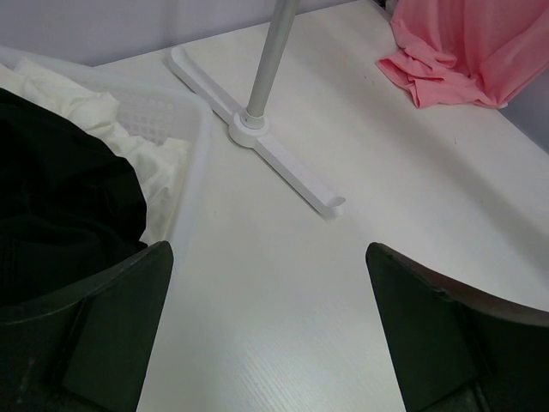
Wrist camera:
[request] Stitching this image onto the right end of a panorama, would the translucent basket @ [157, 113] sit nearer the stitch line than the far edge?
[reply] yes
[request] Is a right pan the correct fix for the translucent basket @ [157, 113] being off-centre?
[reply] no
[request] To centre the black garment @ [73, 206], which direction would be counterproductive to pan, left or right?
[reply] right
